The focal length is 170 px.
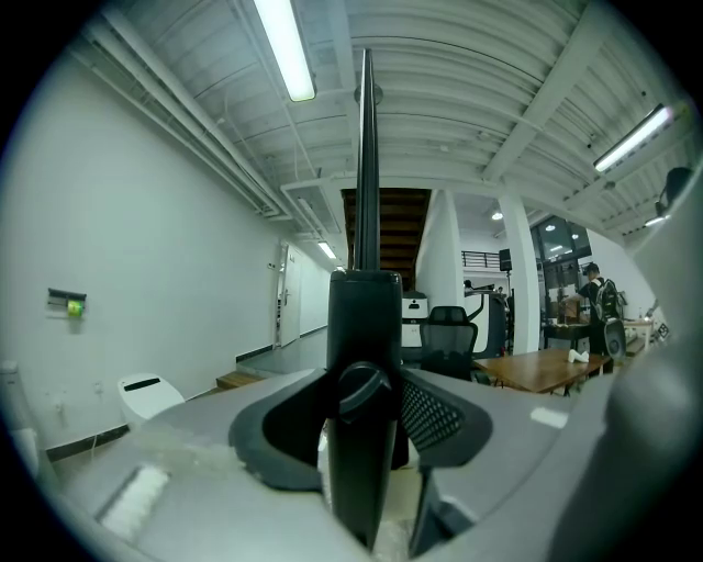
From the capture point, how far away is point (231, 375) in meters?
1.62

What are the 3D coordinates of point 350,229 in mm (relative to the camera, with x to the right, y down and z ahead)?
(-78, -868, 2667)

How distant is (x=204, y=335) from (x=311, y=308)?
9.033 feet

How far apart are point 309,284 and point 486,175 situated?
4.05m

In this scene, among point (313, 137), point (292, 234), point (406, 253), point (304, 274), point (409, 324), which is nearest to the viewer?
point (313, 137)

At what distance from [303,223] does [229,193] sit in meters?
1.46

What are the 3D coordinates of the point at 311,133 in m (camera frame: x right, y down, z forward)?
(-0.470, -1.585, 1.380)

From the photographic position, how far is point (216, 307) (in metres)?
1.63

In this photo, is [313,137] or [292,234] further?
[292,234]

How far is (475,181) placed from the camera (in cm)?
159.4

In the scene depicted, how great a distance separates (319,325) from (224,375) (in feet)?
9.16

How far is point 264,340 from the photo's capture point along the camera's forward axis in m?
2.53

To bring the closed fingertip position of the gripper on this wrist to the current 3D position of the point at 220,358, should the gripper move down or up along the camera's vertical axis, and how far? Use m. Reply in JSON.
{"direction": "down", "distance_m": 0.877}

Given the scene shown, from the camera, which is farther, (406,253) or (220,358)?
(406,253)

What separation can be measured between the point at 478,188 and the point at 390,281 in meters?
2.51

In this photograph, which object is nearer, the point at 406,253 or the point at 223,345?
the point at 223,345

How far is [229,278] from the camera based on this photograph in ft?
6.04

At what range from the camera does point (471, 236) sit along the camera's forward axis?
3304 mm

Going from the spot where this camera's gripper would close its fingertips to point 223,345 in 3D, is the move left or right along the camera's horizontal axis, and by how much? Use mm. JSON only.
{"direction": "left", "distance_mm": 1657}

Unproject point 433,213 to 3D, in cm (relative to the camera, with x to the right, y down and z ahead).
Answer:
(116.8, -104.0, 226.4)

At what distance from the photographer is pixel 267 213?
2.36 meters

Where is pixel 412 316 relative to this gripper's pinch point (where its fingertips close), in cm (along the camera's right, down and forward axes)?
(81.8, 44.9, 221.3)

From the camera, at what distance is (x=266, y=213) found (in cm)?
234.6

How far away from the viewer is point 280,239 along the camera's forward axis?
3.07m

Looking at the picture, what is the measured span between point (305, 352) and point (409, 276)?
7.971ft

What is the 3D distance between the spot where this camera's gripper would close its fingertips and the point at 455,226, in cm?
217.6

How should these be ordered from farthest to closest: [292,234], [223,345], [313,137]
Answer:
[292,234] → [223,345] → [313,137]
